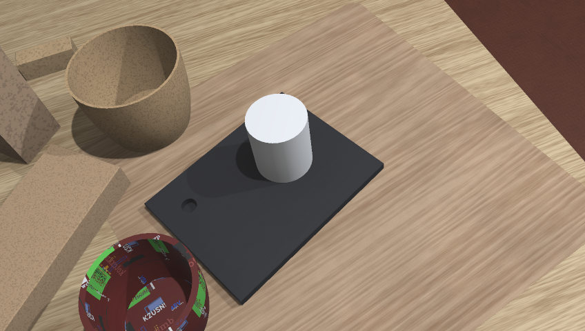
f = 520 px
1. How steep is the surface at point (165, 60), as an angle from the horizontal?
Approx. 83°.
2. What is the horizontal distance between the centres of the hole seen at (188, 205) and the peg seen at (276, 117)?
Approx. 9.9 cm.
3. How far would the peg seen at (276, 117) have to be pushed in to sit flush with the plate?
Approx. 6.2 cm.
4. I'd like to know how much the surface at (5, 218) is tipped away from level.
Approx. 0°.
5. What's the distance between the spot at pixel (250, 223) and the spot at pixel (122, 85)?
Approx. 21.9 cm.
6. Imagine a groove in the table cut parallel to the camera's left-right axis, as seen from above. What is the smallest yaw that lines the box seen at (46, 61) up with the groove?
Approx. 19°.
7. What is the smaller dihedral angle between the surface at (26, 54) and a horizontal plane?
Approx. 0°.
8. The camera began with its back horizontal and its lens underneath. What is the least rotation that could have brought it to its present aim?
Approx. 34°.
